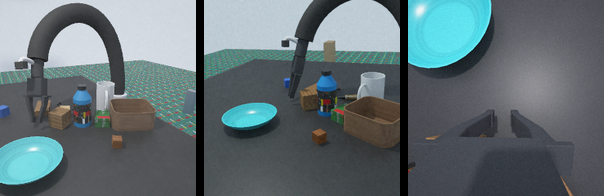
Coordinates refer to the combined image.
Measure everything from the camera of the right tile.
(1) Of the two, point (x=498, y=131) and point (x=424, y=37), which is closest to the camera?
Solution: point (x=498, y=131)
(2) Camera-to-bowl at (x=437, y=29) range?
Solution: ~9.3in
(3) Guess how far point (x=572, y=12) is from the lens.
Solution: ~7.9in
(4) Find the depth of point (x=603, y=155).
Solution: ~6.6in
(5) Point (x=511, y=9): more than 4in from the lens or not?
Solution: yes
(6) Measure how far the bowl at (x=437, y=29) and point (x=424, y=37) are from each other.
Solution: ~1.1in
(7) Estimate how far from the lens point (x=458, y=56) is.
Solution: ~8.1in
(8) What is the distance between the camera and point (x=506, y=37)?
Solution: ~8.5in
